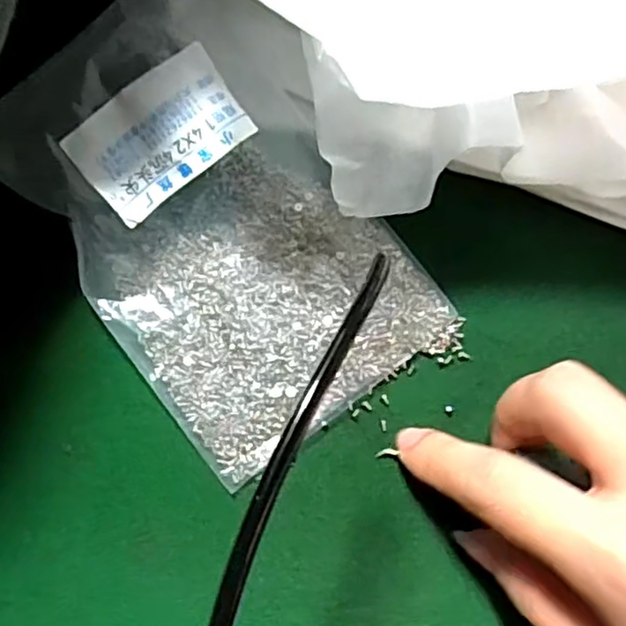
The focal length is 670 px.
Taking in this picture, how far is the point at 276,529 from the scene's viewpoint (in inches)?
8.30

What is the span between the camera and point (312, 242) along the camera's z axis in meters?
0.212

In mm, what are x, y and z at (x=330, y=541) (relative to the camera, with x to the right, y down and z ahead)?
(5, 73, 210)

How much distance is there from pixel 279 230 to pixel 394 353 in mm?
54

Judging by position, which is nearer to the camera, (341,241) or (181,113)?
(181,113)

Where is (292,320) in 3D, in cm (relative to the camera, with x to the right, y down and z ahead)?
(-0.7, 0.2, 20.9)

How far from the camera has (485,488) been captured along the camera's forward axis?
17.3 centimetres

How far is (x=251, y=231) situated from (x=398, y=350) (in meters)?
0.060

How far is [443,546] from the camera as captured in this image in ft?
0.695

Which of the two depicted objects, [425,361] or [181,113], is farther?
[425,361]

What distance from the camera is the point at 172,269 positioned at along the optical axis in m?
0.209

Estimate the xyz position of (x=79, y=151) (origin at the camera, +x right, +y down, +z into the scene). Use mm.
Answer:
(-64, -45, 184)

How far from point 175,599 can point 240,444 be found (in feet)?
0.174

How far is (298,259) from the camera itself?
21.1 cm

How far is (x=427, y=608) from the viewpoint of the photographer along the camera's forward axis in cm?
20.9

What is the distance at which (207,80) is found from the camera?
19.5 centimetres

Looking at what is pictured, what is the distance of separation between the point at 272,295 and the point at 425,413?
2.48 inches

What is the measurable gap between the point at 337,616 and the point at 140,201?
14.2 cm

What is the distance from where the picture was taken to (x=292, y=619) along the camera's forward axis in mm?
207

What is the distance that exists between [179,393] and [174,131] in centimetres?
7.7
